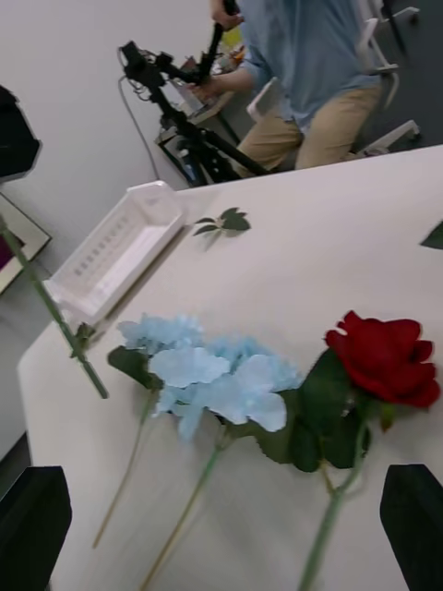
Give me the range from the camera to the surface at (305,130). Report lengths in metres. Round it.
1.41 metres
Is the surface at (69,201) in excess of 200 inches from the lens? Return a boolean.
False
